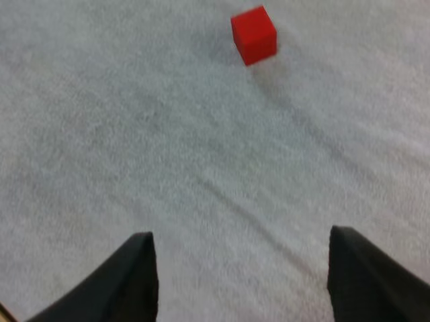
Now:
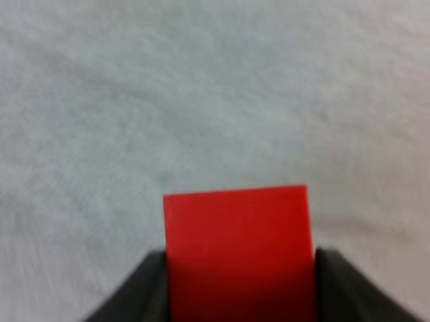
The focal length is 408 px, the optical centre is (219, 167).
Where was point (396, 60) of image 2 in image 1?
out of view
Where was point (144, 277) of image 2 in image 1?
on the gripper
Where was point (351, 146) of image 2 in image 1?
out of view
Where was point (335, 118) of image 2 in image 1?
out of view
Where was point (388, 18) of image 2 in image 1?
out of view
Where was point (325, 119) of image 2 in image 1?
out of view
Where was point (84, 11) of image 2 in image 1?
out of view
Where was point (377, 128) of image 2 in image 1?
out of view
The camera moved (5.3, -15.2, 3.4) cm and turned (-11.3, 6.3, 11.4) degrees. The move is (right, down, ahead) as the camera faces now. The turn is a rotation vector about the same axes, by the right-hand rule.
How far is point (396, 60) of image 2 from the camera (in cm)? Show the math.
Match in image 1: out of view, so can't triangulate
Estimated depth: about 39.9 cm
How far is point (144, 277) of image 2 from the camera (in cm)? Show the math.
Match in image 1: it moves with the camera, so can't triangulate
Estimated depth: about 9.3 cm
